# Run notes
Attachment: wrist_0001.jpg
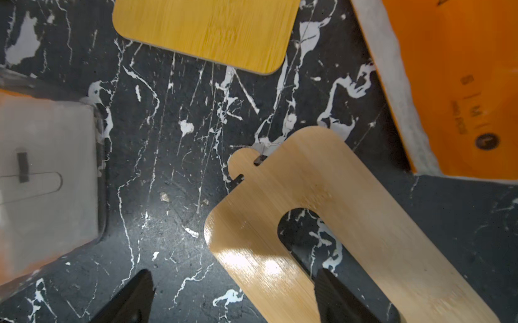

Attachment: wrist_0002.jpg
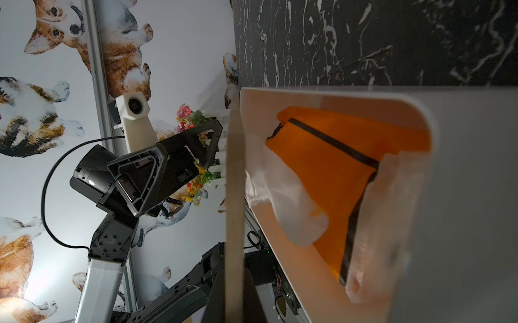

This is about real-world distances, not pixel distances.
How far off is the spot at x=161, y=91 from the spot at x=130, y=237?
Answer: Approximately 45.8 cm
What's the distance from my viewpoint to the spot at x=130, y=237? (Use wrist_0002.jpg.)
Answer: Approximately 33.3 cm
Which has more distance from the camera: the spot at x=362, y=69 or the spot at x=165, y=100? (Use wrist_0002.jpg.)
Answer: The spot at x=165, y=100
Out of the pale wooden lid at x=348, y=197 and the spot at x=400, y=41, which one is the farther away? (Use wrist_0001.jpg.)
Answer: The pale wooden lid at x=348, y=197
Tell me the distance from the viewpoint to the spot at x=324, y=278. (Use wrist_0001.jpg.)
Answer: Approximately 9.8 cm
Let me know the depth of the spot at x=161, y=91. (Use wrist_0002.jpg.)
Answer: Approximately 63.5 cm
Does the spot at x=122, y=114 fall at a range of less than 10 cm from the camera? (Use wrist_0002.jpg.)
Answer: No
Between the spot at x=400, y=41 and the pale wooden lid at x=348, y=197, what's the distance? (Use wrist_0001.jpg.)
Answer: Approximately 8.3 cm
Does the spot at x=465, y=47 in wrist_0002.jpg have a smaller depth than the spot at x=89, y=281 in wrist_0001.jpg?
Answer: Yes
